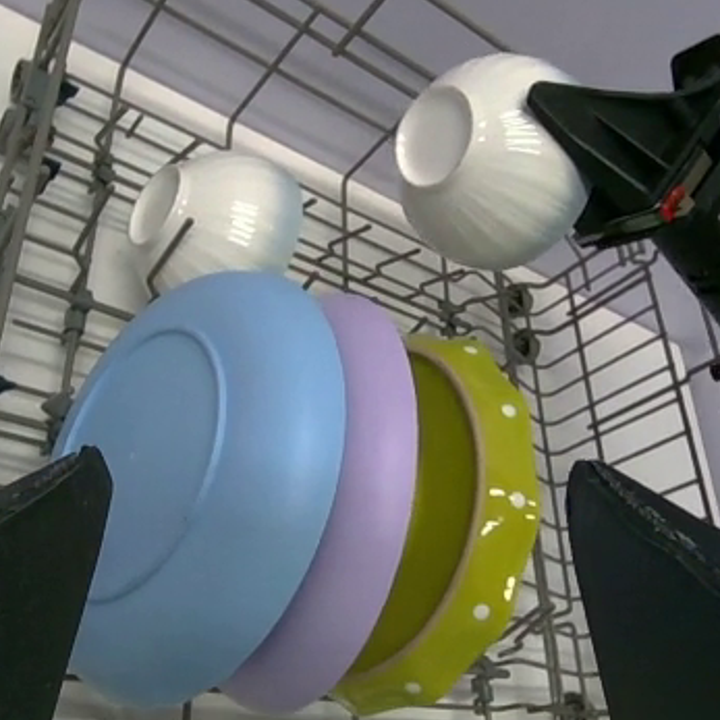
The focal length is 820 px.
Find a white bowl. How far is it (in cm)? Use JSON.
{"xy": [490, 187], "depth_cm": 40.5}
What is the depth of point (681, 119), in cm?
41.8
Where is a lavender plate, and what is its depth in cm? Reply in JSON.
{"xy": [324, 627], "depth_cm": 30.4}
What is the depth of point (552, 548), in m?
0.68
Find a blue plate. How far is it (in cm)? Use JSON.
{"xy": [210, 405], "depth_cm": 32.2}
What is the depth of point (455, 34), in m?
0.60
